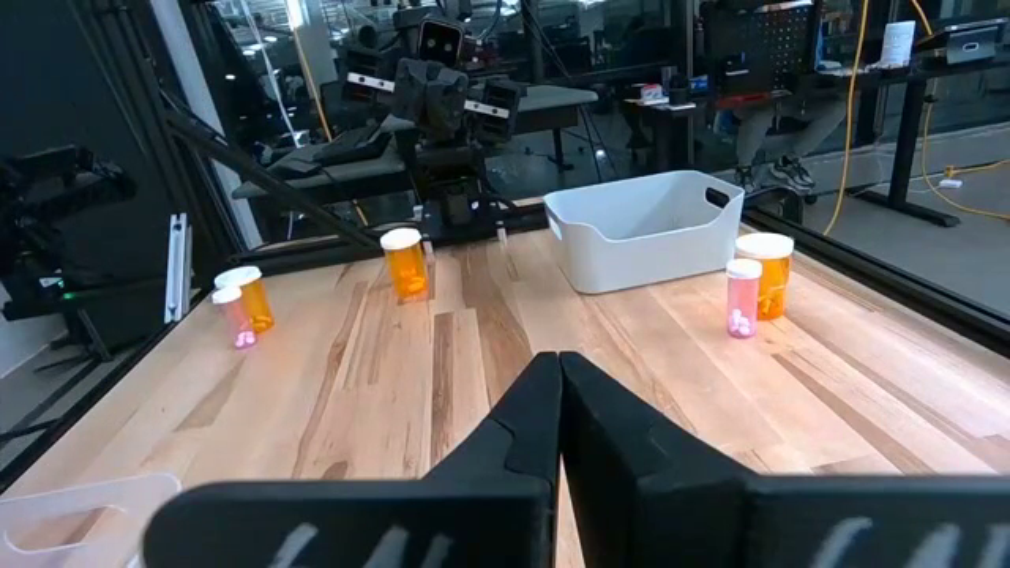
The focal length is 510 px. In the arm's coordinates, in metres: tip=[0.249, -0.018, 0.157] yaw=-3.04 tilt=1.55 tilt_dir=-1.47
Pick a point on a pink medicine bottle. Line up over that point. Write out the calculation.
Pink medicine bottle: at (742, 269)
Where the gripper would land: below the image
Gap right in the image ≈ 0.161 m
Gap up in the image ≈ 0.288 m
Image right, in the arm's axes = (cos(yaw), sin(yaw)) = (cos(-3.04), sin(-3.04)) = (-0.995, -0.101)
Image up, in the arm's axes = (-sin(yaw), cos(yaw)) = (0.101, -0.995)
Move = gap right · image right + gap up · image up = 0.161 · (-0.995, -0.101) + 0.288 · (0.101, -0.995) = (-0.131, -0.303) m
New position = tip + move = (0.249, -0.018) + (-0.131, -0.303) = (0.118, -0.321) m
Distance to move = √((-0.131)² + (-0.303)²) = 0.330 m
Lined up before moving (within 0.02 m)? 0.330 ≥ 0.02, so no
